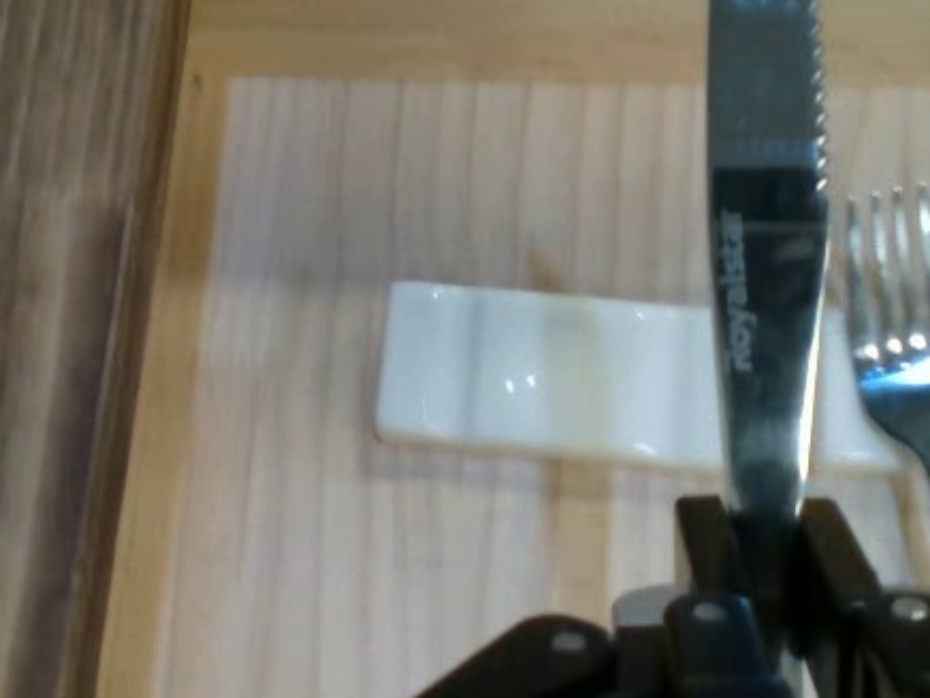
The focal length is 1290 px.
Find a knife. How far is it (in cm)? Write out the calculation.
Location: (766, 103)
Endpoints: (711, 228), (827, 225)
Apparent size = sqrt((827 - 711)^2 + (228 - 225)^2) = 116 px
Actual size: about 1.4 cm
Distance from the camera = focal length * actual size / apparent size = 1290 * 1.4 / 116 = 15.6 cm
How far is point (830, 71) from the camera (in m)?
0.38
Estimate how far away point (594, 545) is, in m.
0.36
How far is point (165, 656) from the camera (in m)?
0.36
